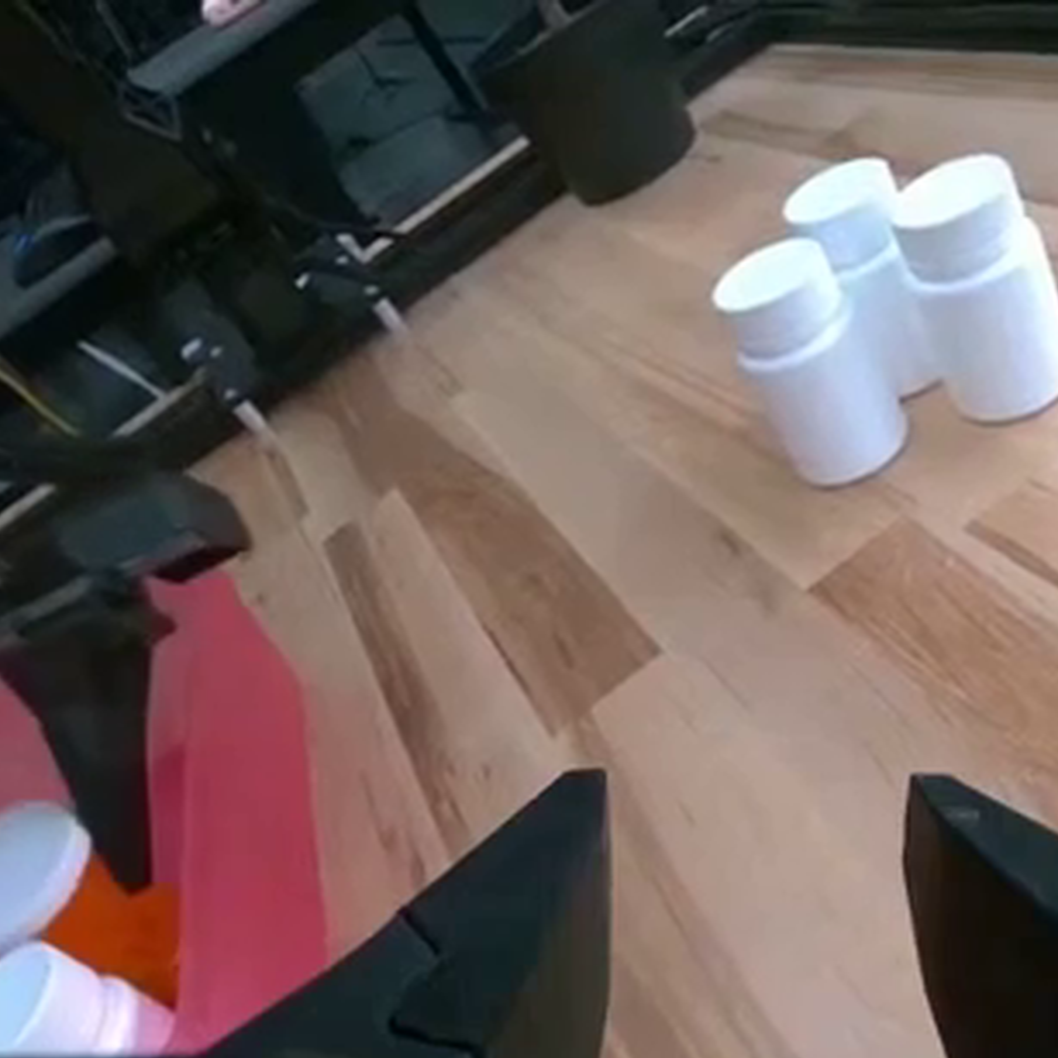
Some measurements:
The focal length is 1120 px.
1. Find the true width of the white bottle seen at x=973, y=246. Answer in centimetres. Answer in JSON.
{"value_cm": 3.8}
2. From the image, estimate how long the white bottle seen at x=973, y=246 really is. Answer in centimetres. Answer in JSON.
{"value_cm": 7.8}
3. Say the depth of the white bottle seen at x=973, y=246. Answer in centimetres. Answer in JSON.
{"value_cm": 31.3}
